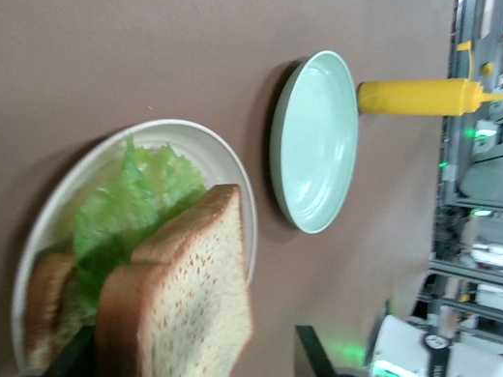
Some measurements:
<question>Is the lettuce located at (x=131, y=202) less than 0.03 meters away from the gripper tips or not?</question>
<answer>no</answer>
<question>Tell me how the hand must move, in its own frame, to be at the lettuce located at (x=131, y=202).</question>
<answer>left: 0.036 meters, up: 0.056 meters and forward: 0.030 meters</answer>
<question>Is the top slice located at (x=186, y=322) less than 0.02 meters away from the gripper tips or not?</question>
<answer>yes</answer>
